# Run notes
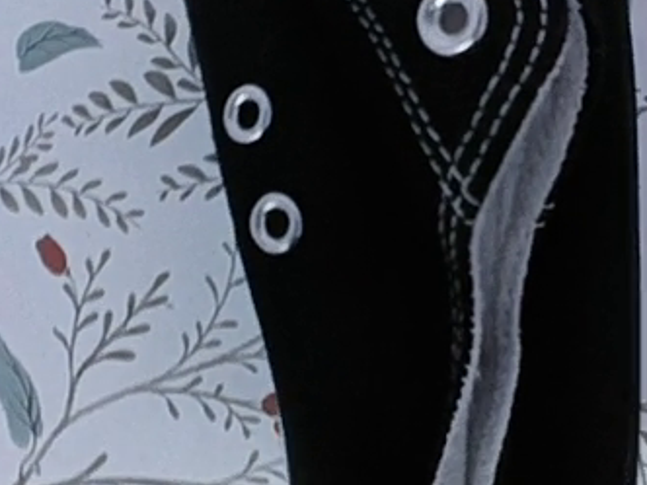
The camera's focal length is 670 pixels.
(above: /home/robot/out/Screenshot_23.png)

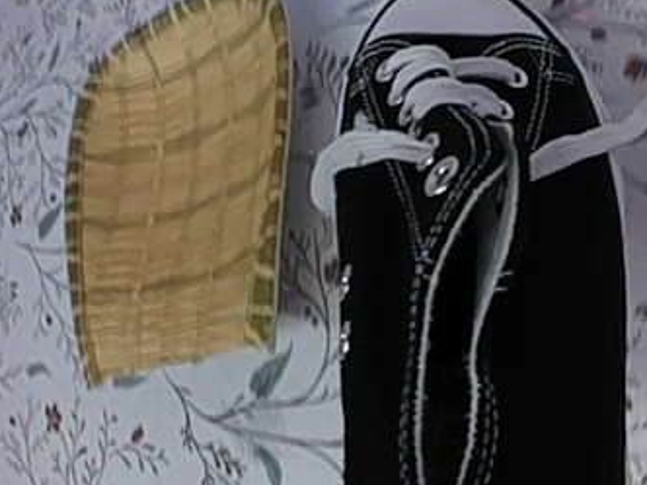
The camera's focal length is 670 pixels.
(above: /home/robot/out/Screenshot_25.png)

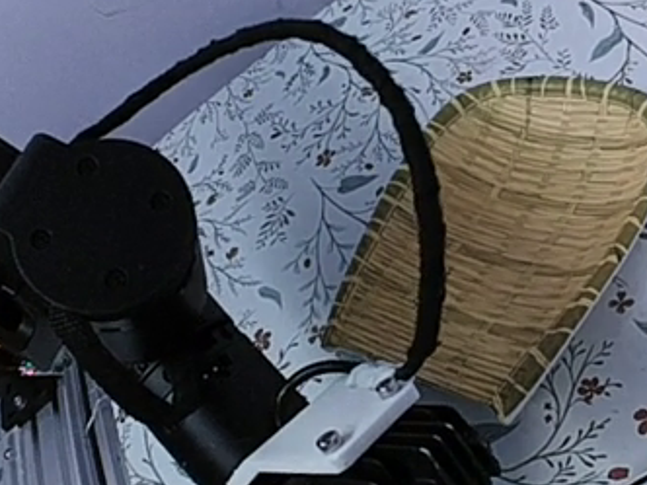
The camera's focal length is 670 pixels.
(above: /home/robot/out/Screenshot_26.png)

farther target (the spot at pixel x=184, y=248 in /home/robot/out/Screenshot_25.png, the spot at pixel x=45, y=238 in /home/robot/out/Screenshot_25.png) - The spot at pixel x=45, y=238 in /home/robot/out/Screenshot_25.png
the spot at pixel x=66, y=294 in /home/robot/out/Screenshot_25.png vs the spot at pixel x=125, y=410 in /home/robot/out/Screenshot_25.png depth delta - 5.5 centimeters
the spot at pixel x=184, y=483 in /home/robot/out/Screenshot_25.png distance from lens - 32.2 centimeters
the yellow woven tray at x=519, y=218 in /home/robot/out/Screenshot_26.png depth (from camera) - 37.5 centimeters
